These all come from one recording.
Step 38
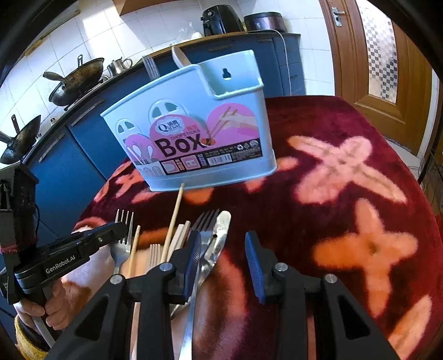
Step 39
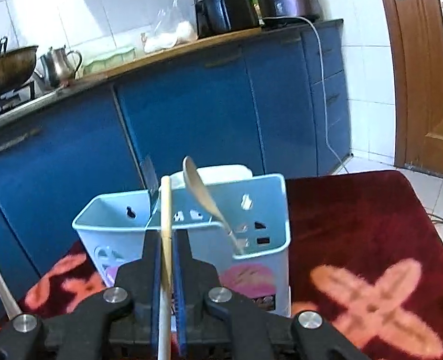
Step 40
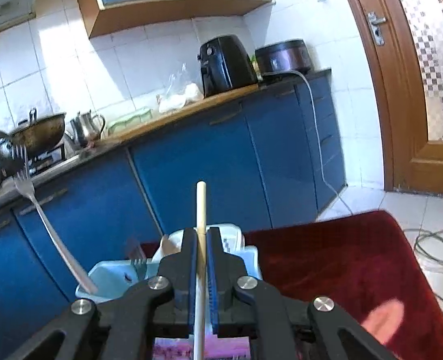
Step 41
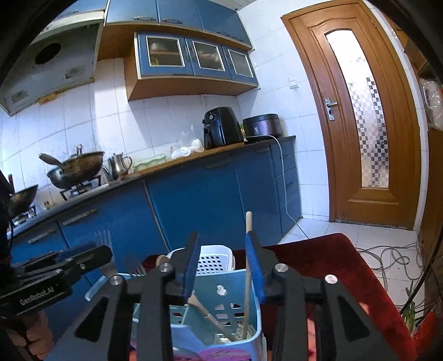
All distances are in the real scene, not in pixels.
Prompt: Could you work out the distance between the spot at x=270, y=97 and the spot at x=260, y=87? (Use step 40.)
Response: 7.5 cm

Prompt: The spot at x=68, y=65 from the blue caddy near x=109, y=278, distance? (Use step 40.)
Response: 110.9 cm

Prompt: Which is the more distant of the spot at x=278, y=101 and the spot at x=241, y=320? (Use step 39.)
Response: the spot at x=278, y=101

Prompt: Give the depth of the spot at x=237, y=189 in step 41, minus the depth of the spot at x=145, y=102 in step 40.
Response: -27.5 cm

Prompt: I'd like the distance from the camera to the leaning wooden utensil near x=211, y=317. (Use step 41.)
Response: 14.4 cm

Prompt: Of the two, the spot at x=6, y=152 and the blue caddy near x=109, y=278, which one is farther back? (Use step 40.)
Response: the spot at x=6, y=152

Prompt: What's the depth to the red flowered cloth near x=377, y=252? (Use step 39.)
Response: 32.0 cm

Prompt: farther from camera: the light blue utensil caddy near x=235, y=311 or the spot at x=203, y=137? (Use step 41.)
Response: the spot at x=203, y=137

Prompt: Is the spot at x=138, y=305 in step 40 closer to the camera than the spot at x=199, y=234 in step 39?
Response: yes

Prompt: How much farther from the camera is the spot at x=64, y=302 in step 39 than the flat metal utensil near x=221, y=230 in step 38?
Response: 18.0 cm

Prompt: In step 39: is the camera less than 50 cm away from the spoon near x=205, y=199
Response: yes

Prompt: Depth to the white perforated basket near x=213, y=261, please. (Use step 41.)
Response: 30.3 cm

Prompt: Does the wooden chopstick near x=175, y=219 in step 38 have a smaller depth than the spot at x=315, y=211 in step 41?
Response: yes

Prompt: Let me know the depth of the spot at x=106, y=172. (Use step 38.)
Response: 56.6 cm

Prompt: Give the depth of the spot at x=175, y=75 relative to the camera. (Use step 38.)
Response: 12.0 cm

